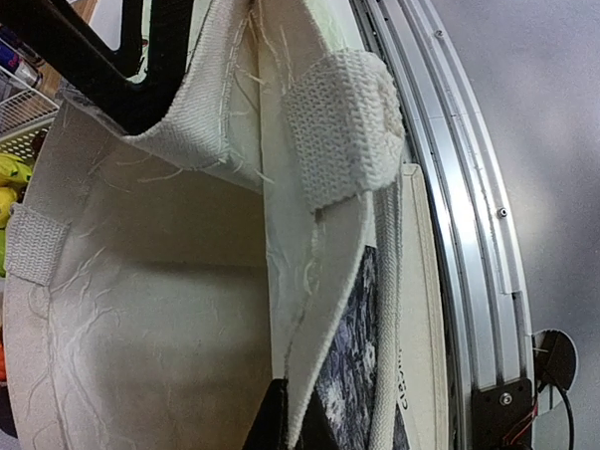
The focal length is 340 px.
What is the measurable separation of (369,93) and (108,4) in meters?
0.69

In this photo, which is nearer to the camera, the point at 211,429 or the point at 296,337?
the point at 296,337

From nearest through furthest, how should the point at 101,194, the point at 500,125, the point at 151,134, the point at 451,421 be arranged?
the point at 151,134 → the point at 101,194 → the point at 451,421 → the point at 500,125

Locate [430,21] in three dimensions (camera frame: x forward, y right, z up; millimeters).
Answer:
(375, 176, 271)

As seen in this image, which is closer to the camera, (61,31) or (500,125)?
(61,31)

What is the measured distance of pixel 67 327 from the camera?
17.4 cm

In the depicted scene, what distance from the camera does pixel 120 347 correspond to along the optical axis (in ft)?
0.65

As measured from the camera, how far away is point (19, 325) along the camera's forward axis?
14.4 cm

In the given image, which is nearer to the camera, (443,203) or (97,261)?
(97,261)

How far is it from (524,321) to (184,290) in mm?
334

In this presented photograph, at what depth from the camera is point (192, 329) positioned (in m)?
0.23

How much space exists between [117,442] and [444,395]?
301 mm

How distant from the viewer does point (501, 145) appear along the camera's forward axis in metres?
0.34

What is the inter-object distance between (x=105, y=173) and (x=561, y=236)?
0.43 m

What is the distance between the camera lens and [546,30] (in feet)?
1.18

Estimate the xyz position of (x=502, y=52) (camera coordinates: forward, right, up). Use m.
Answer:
(0.360, 0.276, 0.230)

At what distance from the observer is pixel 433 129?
13.77 inches

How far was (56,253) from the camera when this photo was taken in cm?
16.4

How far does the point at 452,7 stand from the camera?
0.38 m

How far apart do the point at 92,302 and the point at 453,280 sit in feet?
1.05

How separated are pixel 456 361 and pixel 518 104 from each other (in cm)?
31.4

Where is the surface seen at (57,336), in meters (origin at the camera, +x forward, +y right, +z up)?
(0.167, -0.152, -0.071)

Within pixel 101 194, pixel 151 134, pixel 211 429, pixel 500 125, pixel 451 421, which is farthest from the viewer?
pixel 500 125
